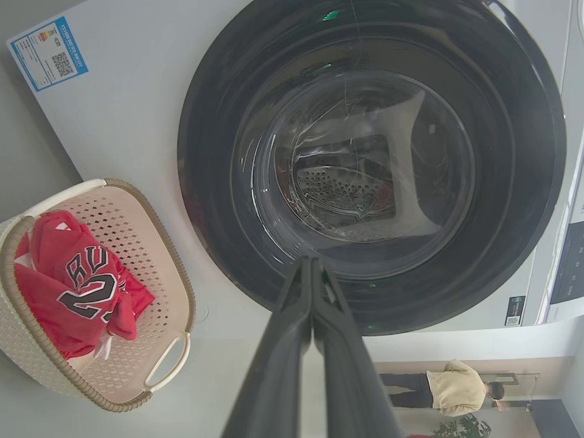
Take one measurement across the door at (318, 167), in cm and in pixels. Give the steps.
Physical size ≈ 44.0 cm
Endpoints: (178, 167), (564, 167)
Apparent size = 564 − 178 = 386 px
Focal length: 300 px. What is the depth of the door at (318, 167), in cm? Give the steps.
Depth = focal length × physical size ÷ apparent size = 300 × 44.0 ÷ 386 = 34.2 cm
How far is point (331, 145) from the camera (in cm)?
38.6
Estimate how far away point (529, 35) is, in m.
0.259
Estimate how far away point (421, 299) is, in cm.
41.5
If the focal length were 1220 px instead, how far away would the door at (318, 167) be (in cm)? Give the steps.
Depth = focal length × physical size ÷ apparent size = 1220 × 44.0 ÷ 386 = 139.1 cm
